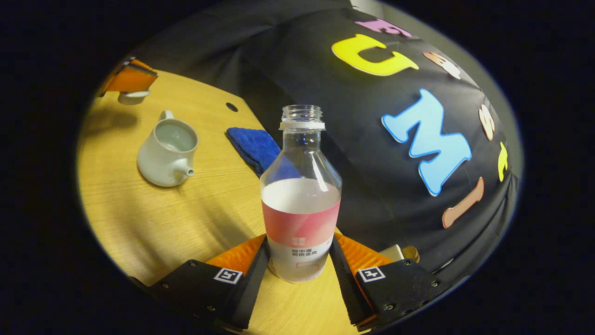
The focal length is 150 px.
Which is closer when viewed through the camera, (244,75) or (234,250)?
(234,250)

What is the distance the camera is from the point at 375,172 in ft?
1.422

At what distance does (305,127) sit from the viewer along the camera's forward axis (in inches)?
3.37

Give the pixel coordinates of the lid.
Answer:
(134, 97)

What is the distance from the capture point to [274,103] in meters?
0.515

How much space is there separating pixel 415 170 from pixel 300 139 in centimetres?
48.9

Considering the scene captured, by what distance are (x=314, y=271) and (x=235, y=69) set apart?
72.6cm

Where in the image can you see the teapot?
(167, 153)

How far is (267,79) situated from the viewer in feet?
1.614

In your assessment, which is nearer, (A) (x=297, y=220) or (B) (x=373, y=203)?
(A) (x=297, y=220)

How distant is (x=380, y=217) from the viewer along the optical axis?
1.463 feet

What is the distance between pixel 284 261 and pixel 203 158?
0.823 ft

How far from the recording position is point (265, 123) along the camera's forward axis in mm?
544

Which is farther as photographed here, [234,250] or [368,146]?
[368,146]

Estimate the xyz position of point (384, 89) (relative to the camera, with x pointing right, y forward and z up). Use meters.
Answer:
(0.296, 0.377, 0.320)

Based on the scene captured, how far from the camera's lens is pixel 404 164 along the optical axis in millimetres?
397

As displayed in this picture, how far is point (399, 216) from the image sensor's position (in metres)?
0.422

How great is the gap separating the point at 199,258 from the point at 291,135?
0.613 feet

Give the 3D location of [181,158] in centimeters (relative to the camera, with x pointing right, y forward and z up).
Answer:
(-13.5, 13.3, 1.6)

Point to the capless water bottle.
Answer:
(301,200)
